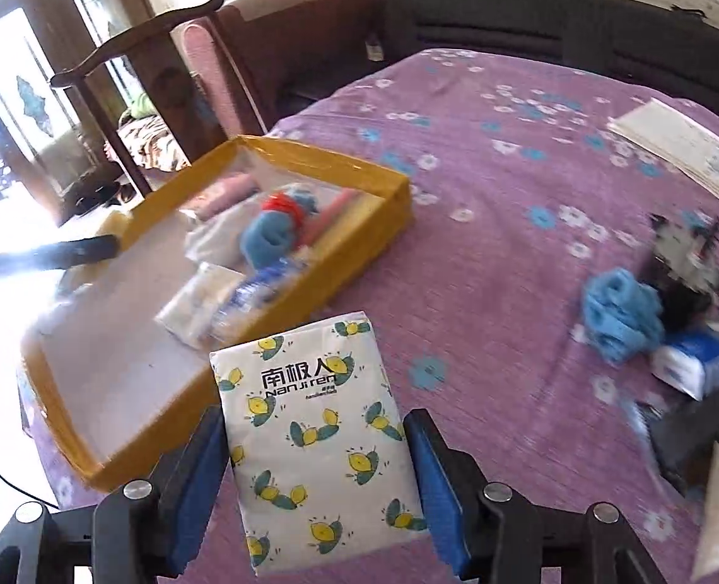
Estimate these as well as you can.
Please report the distance between the lens and the lemon-print tissue pack at x=320, y=434. [inches] Round it. Digits only.
4
Please report the distance between the lens and the tray at x=383, y=219. [inches] Round it. Digits only.
11
Please report the distance between the lens and the blue cloth at x=620, y=313. [inches] Round it. Digits only.
7
Please report the distance between the lens and the point at x=299, y=432. [inches] Round it. Digits only.
4
Please report the distance between the lens and the point at x=209, y=547. [inches] Round it. Digits only.
7
